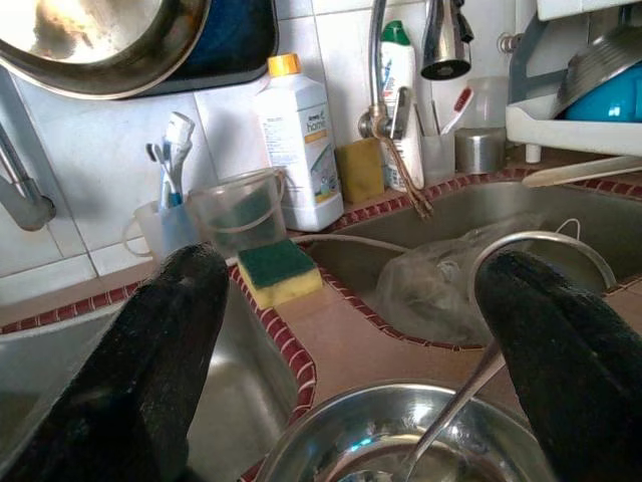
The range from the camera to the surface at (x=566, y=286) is 8 cm.
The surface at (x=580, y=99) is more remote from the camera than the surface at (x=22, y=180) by 16 cm.
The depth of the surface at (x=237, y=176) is 56 cm.
